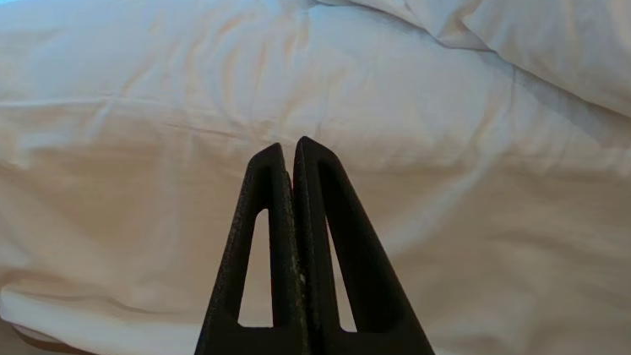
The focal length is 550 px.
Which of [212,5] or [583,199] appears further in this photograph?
[212,5]

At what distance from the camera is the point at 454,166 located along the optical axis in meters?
0.41

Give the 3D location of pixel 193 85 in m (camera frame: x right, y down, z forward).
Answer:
(-0.095, -0.070, 0.419)

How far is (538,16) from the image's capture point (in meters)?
0.39

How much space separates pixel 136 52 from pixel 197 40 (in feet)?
0.17

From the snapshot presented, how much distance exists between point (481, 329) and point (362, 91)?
0.22 meters

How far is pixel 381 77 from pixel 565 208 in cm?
16.1

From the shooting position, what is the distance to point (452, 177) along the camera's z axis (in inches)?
16.18

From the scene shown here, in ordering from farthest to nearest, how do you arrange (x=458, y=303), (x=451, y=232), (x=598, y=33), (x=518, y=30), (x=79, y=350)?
(x=79, y=350) > (x=458, y=303) > (x=451, y=232) > (x=518, y=30) > (x=598, y=33)

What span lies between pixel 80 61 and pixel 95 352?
0.27 m

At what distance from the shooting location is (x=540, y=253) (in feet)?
1.45

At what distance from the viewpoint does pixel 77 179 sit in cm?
43.9

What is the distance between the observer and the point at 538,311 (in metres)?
0.46

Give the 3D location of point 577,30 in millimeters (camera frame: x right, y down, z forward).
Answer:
(161, -91, 370)

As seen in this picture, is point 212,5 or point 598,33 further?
point 212,5

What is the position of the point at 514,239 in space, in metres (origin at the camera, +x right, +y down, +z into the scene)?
(0.147, 0.047, 0.437)

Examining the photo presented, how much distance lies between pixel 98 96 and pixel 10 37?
11.5 cm

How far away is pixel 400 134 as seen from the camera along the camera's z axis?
0.41 meters

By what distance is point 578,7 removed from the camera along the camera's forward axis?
37.0cm

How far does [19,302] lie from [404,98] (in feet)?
1.36

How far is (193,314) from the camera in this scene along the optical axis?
0.51m

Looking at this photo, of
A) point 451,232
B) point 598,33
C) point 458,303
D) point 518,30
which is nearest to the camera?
point 598,33

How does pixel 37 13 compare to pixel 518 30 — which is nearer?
pixel 518 30
